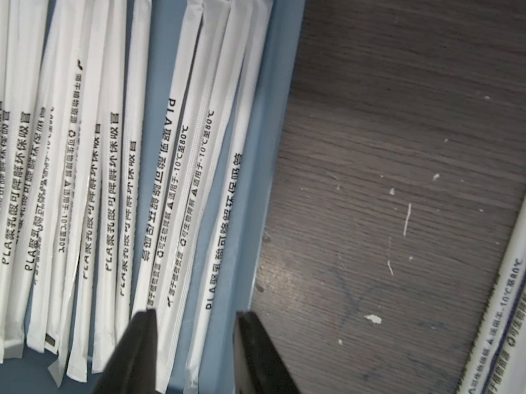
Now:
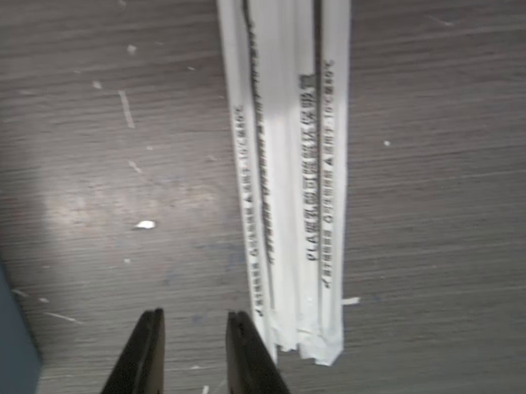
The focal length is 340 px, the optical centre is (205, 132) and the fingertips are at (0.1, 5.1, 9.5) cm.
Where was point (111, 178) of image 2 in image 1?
[364, 267]
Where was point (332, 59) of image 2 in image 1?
out of view
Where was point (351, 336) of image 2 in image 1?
out of view
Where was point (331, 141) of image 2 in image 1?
out of view
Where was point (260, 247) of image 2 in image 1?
[478, 388]
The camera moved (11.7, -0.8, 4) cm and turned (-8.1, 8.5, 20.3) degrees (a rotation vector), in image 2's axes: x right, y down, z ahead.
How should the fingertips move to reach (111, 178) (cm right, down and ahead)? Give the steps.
Match in image 1: (364, 267)
Lens distortion: small
Corrected for the turn = (364, 267) rotated by (8.1, -8.5, -20.3) degrees = (328, 160)
Disparity in x = 328 - 111 = 217 px
Pixels from centre = 328 - 205 = 123 px
Depth = (focal length · move right - pixels from centre · move ahead) / disparity = (340 · 11.7 - 123 · 4) / 217 = (3978 - 492) / 217 = 3486 / 217 = 16.1 cm
Right of the camera ≈ -4.5 cm
Down from the camera ≈ 2.0 cm
Offset = (right, down, depth) - fingertips = (-4.5, 2.0, 16.1) - (0.1, 5.1, 9.5) = (-4.6, -3.1, 6.6) cm
Between the fingers? no
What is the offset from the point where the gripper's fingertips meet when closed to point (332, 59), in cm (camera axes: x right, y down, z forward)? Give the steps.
Match in image 1: out of view, so can't triangulate
Estimated depth ≈ 14.5 cm
Right of the camera ≈ 5.4 cm
Down from the camera ≈ -2.9 cm
Offset = (right, down, depth) - fingertips = (5.4, -2.9, 14.5) - (0.1, 5.1, 9.5) = (5.3, -8.0, 5.0) cm
Between the fingers? no
